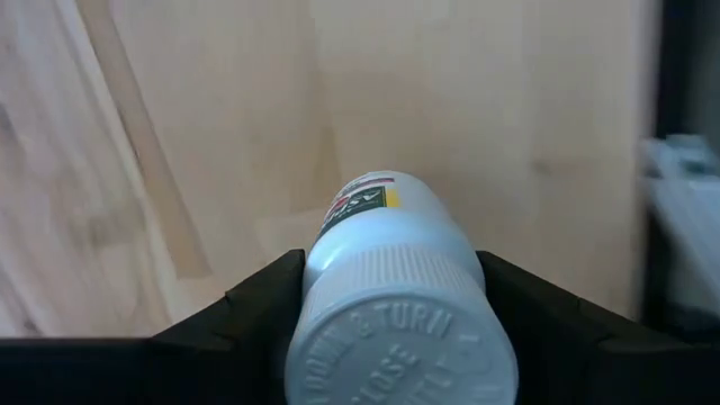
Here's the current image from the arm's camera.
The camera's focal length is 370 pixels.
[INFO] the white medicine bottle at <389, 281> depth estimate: 63 mm
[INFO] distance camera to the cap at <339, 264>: 75 mm
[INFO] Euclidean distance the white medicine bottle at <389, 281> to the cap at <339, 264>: 15 mm
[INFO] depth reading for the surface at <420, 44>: 152 mm
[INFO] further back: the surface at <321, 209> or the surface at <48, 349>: the surface at <321, 209>
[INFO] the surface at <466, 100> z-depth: 160 mm
